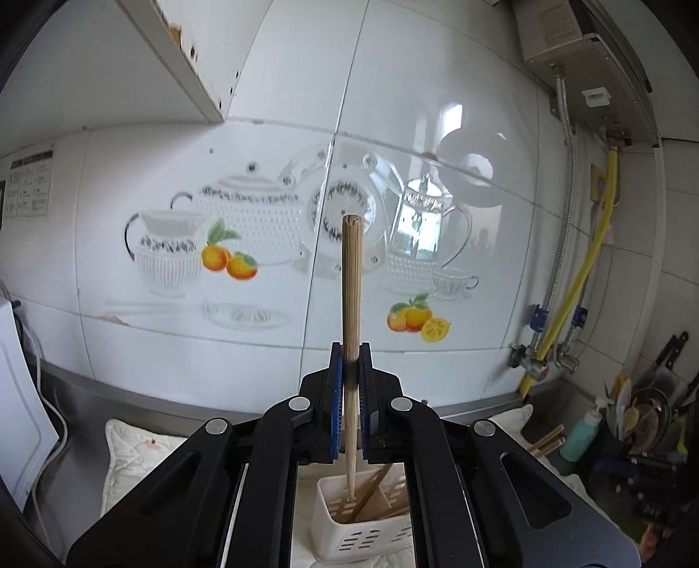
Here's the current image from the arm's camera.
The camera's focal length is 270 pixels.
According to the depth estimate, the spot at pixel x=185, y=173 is 23.1 cm from the camera.
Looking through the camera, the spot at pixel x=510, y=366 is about 43.1 cm away.
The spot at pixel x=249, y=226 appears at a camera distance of 26.5 cm.
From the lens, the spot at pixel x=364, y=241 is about 30.2 cm away.
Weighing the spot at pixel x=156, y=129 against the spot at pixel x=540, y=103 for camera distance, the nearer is the spot at pixel x=156, y=129.
